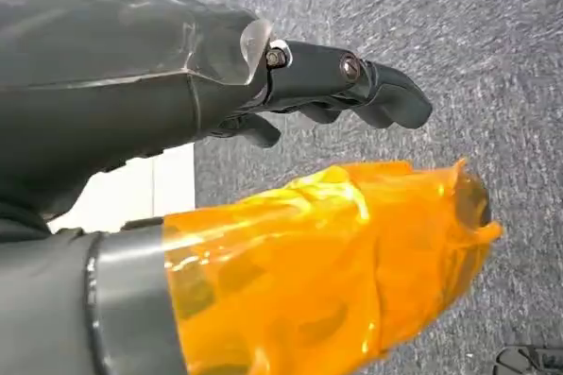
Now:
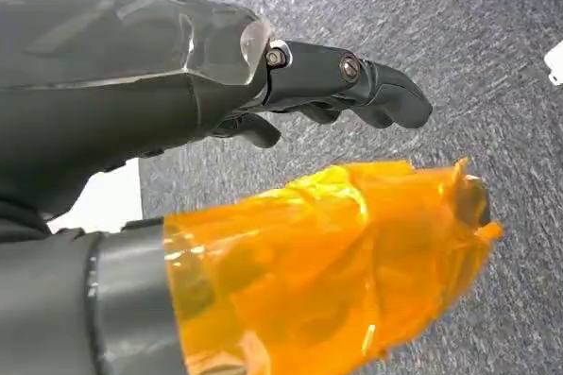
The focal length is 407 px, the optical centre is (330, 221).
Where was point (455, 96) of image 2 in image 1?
[546, 12]
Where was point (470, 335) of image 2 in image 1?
[510, 277]
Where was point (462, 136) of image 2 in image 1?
[544, 61]
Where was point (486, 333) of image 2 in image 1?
[526, 277]
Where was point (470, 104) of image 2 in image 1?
[562, 23]
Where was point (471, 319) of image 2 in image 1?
[514, 261]
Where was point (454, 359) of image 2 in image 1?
[488, 297]
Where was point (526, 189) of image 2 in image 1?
out of view
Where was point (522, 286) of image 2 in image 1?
out of view
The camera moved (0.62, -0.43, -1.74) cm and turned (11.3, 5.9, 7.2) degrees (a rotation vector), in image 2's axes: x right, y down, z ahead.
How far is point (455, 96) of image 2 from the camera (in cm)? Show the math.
Match in image 1: (546, 12)
Lens distortion: small
Corrected for the turn = (546, 12) rotated by (-11.3, -5.9, -7.2) degrees = (461, 92)
Shift in x = 461 - 455 = 6 px, too small to triangulate
Depth by eye ≈ 62.4 cm
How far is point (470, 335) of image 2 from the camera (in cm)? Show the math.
Match in image 1: (510, 277)
Lens distortion: small
Corrected for the turn = (510, 277) rotated by (-11.3, -5.9, -7.2) degrees = (479, 337)
Shift in x = 479 - 470 = 9 px, too small to triangulate
Depth by eye ≈ 56.9 cm
